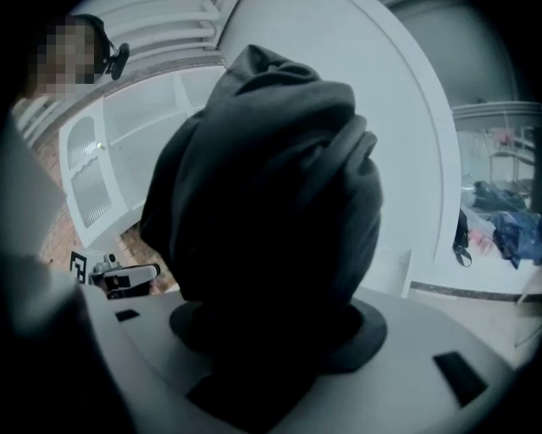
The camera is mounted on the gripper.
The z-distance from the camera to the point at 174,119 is 42.0 centimeters.
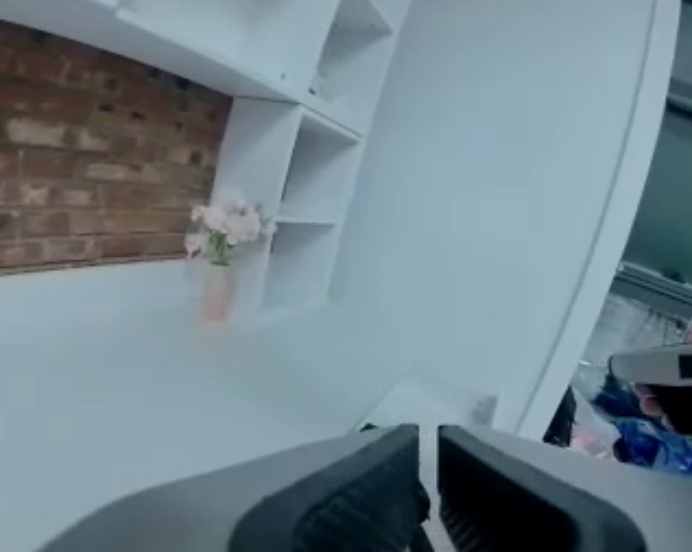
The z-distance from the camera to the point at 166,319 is 69.8 centimeters.
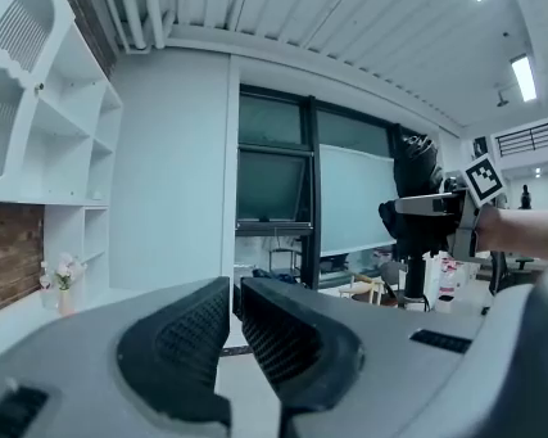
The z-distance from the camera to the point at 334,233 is 228.7 centimeters.
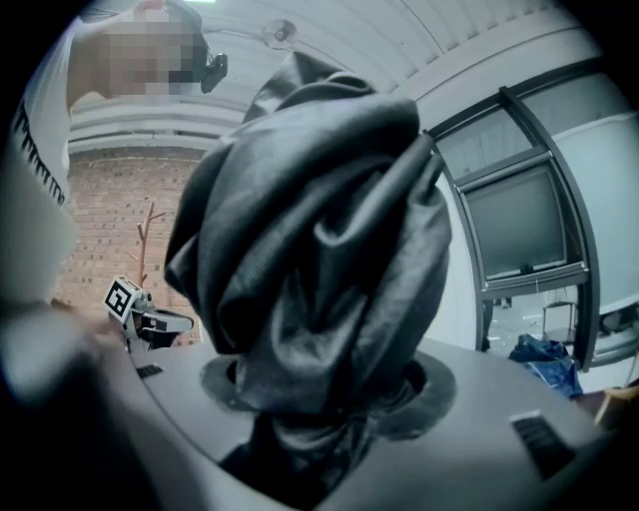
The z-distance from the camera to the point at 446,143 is 102.9 centimeters.
